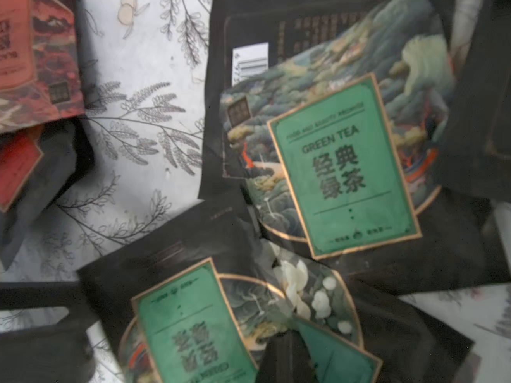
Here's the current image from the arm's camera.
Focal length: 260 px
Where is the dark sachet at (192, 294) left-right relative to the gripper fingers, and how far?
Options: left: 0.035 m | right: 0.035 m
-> left: 0.035 m
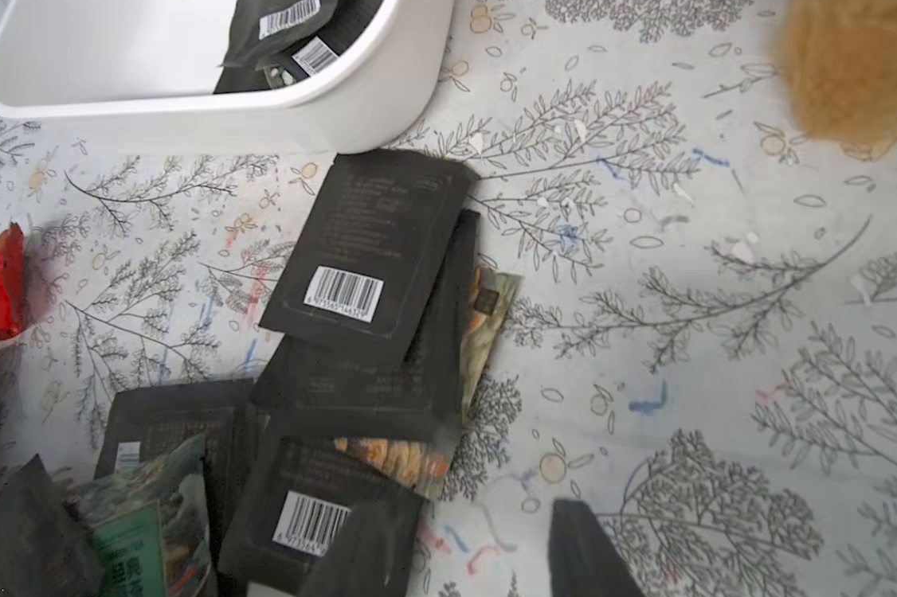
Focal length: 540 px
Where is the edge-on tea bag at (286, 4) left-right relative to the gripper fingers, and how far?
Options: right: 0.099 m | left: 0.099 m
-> left: 0.099 m
